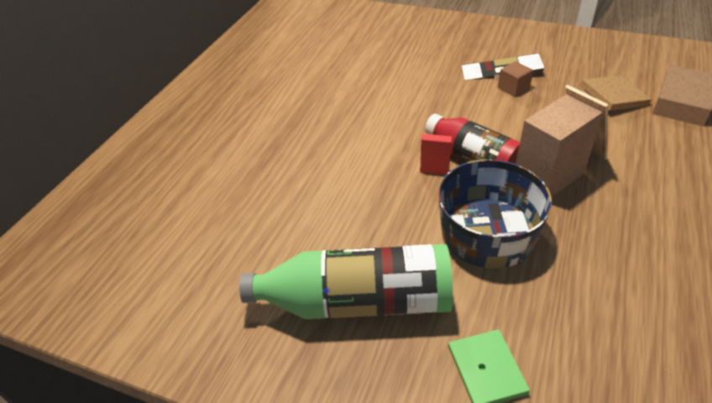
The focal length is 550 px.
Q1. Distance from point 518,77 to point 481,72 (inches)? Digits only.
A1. 3.3

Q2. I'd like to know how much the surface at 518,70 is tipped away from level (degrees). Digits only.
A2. 1

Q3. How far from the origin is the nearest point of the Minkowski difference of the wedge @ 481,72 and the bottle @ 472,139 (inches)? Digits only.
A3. 5.9

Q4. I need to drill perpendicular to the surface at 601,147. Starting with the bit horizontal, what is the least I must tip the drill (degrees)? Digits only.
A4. 24

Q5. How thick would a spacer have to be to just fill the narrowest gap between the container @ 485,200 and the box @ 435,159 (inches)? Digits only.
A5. 1.9

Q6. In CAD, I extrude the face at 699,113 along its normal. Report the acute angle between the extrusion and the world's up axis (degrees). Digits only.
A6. 90

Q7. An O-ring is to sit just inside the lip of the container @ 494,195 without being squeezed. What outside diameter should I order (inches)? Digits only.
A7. 4.7

